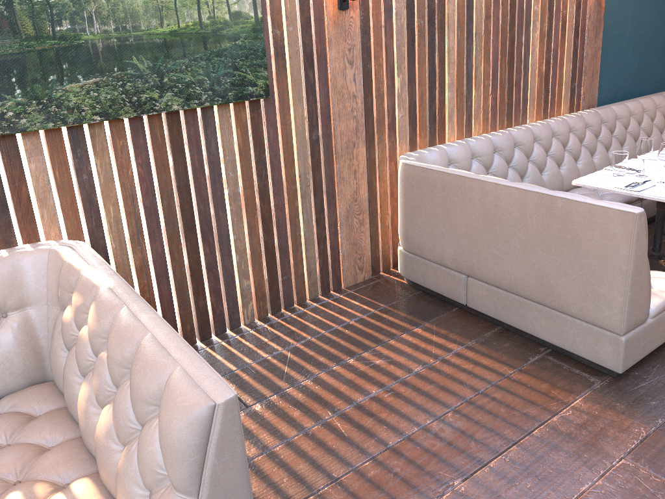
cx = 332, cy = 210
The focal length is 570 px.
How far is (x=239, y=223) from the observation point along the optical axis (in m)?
3.34

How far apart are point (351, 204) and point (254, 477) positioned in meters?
1.91

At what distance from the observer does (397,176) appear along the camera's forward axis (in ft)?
13.1

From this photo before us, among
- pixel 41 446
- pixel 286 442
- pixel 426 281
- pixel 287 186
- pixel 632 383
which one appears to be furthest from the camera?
pixel 426 281

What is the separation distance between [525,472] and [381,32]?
2.61 meters

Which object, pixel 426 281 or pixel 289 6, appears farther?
pixel 426 281

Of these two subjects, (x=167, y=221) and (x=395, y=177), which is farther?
(x=395, y=177)

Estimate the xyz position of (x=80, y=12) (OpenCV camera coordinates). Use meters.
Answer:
(-1.12, -0.88, 2.55)

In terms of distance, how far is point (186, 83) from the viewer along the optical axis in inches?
114

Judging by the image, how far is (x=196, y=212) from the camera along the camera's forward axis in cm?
318

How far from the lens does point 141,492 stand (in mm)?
1631

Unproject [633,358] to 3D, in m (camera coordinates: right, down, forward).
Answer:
(1.45, 0.71, 2.76)

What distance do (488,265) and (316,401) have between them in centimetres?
123

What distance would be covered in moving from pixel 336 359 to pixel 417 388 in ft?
1.61

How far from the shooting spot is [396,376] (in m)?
2.91

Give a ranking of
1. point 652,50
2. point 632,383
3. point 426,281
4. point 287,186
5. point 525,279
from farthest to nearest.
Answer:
point 652,50
point 426,281
point 287,186
point 525,279
point 632,383

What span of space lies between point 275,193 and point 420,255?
3.35ft

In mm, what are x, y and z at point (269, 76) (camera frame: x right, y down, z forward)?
(-358, -759, 3247)

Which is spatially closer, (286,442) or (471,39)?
(286,442)

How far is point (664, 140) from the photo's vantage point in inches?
220

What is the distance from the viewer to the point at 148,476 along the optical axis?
155cm

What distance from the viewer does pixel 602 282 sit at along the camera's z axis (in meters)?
2.69

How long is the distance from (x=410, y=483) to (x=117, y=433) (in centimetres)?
114
